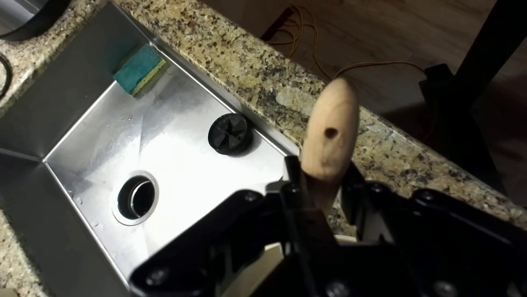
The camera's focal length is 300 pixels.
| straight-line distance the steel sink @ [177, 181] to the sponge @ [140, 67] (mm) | 281 |
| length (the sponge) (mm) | 110 |
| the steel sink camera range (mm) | 607 |
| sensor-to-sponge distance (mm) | 684 |
